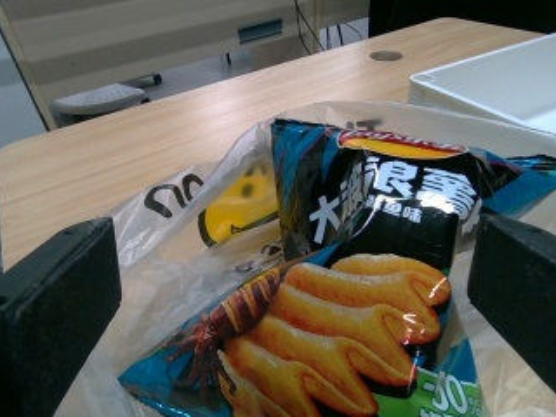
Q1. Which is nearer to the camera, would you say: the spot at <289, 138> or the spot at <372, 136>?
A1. The spot at <372, 136>

